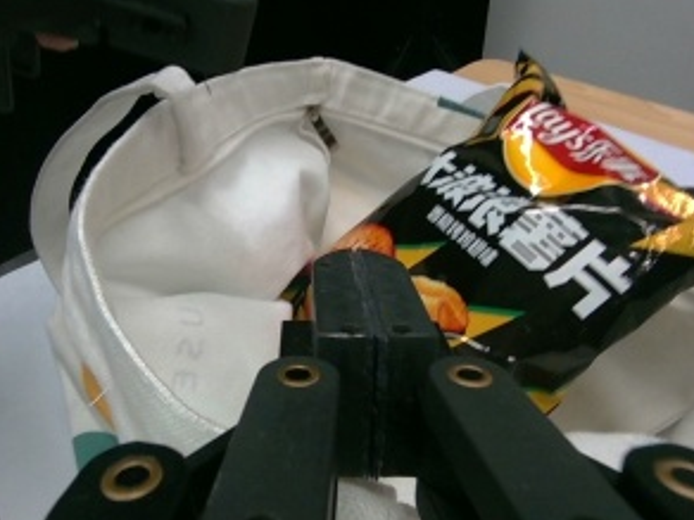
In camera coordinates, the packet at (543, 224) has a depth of 8 inches.
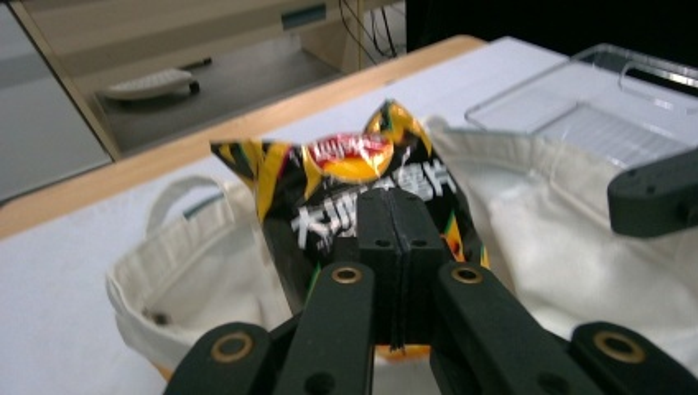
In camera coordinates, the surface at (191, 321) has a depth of 10 inches.
